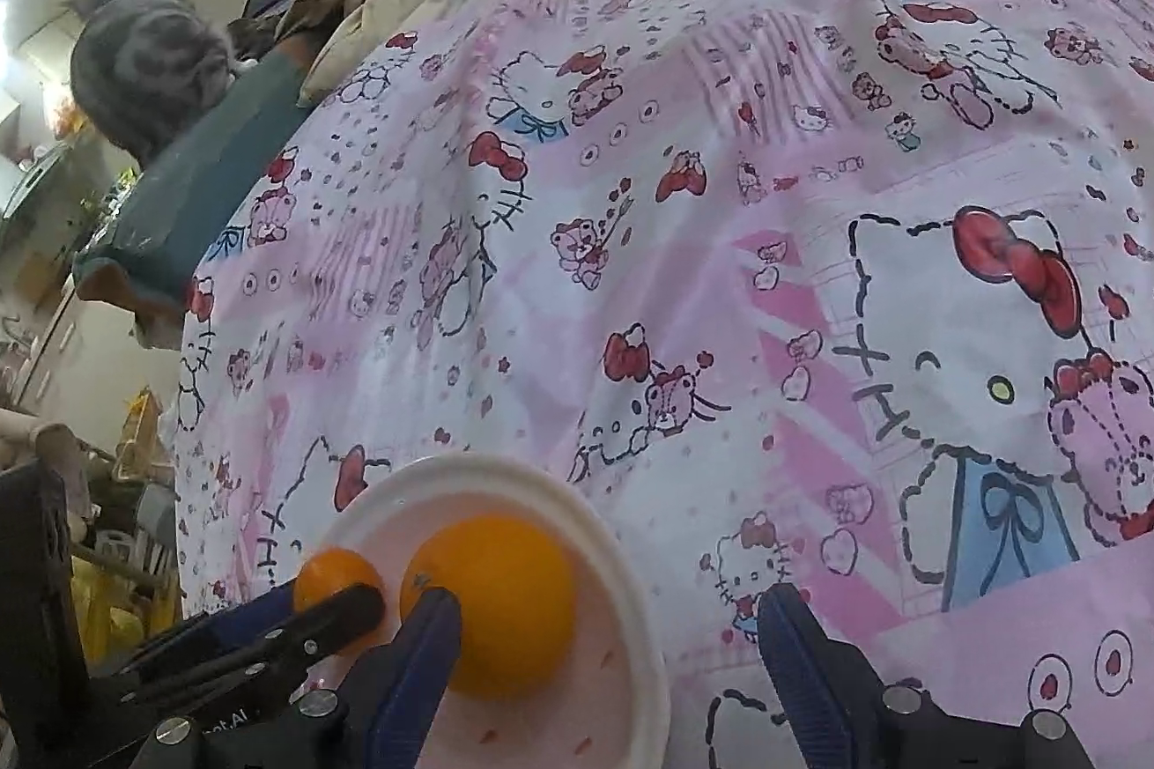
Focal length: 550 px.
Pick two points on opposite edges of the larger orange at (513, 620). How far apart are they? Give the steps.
True size ≈ 6.1 cm
Opposite edges: (445, 527), (554, 676)
Apparent size = sqrt((554 - 445)^2 + (676 - 527)^2) = 185 px
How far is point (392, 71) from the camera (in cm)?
41.8
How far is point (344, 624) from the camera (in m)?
0.17
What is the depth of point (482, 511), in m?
0.21
